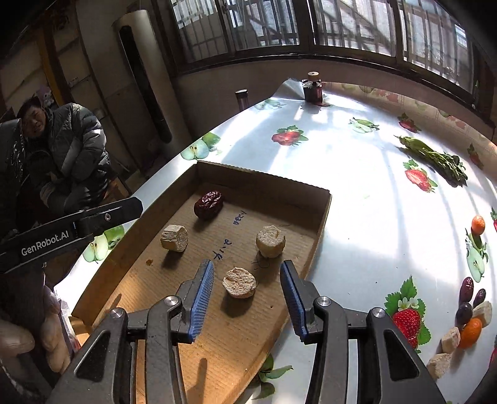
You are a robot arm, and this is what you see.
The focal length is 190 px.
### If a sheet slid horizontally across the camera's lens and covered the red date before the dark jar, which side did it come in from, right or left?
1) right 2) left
2)

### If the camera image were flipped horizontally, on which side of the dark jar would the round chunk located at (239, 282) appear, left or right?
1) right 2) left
1)

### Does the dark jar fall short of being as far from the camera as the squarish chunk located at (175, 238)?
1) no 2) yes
1)

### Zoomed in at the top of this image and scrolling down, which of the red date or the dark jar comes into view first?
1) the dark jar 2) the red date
1)

